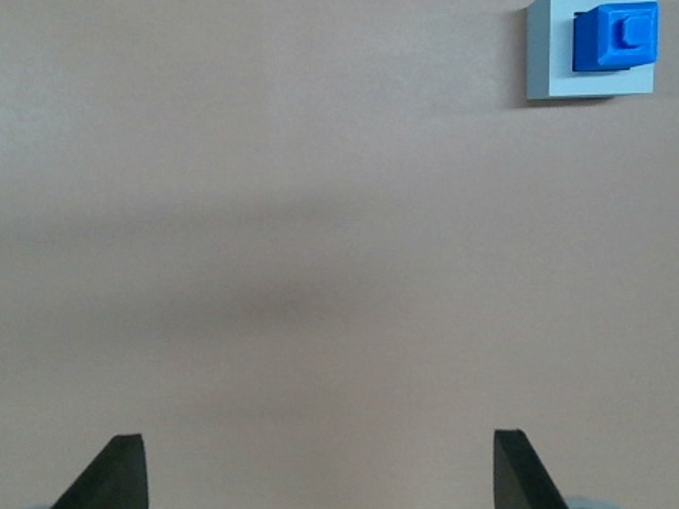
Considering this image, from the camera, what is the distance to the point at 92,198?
0.627m

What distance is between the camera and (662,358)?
627 millimetres

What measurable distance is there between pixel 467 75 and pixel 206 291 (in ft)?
1.164

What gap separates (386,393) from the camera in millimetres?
655

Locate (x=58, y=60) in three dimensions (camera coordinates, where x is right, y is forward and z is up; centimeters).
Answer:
(-28.6, 59.8, 19.9)

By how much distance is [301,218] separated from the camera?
61.8 centimetres

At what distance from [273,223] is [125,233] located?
15.9cm

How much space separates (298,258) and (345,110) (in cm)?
16.2

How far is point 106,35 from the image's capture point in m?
0.590

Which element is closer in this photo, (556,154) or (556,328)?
(556,154)

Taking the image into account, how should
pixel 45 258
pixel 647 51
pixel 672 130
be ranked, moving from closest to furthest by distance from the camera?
pixel 647 51 < pixel 672 130 < pixel 45 258

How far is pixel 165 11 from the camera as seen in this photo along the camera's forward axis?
58.1 cm

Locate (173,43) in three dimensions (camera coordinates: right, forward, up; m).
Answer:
(-0.167, 0.588, 0.213)

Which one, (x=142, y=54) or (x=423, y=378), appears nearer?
(x=142, y=54)

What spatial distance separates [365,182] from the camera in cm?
60.7

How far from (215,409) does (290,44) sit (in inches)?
15.86

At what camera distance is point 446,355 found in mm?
641

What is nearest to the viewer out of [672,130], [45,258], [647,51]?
[647,51]

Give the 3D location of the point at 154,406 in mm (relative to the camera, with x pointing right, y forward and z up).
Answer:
(-206, 673, -169)

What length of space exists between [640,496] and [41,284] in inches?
27.85

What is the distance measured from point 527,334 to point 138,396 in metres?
0.435

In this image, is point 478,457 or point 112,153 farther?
point 478,457

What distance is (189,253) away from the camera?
0.634 metres
